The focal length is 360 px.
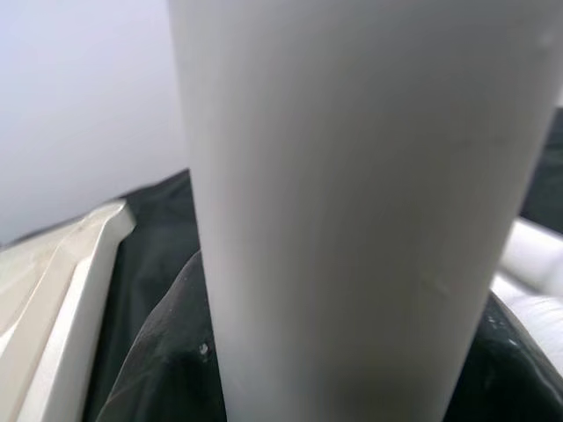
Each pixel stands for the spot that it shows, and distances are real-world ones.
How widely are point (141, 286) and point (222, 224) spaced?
0.959ft

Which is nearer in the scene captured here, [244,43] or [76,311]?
[244,43]

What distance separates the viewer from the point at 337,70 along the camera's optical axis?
0.136 feet

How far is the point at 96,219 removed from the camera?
440 mm

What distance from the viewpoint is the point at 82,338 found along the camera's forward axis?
0.881ft

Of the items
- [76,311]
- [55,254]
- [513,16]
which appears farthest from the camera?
[55,254]

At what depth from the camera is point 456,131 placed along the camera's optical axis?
4.4 cm

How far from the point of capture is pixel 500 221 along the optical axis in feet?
0.178

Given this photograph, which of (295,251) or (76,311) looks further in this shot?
(76,311)

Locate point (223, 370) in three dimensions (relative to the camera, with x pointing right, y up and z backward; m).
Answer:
(-0.010, -0.030, -0.063)

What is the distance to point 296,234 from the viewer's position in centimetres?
5.0

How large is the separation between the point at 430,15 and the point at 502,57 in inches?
0.42

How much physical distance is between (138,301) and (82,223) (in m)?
0.207

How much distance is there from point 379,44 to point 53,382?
0.895 feet

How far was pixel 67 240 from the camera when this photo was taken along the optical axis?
41.9cm

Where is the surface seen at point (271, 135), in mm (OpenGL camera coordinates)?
(-1, 9, -46)

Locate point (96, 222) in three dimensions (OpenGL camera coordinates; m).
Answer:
(-0.223, -0.021, -0.432)

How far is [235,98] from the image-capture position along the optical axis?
46 mm

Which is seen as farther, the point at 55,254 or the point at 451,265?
the point at 55,254

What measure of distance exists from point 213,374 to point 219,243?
2.3 centimetres

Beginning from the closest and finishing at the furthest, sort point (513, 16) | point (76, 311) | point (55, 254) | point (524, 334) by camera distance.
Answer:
point (513, 16), point (524, 334), point (76, 311), point (55, 254)

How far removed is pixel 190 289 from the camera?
6.8cm

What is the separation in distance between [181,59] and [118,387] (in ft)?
0.170
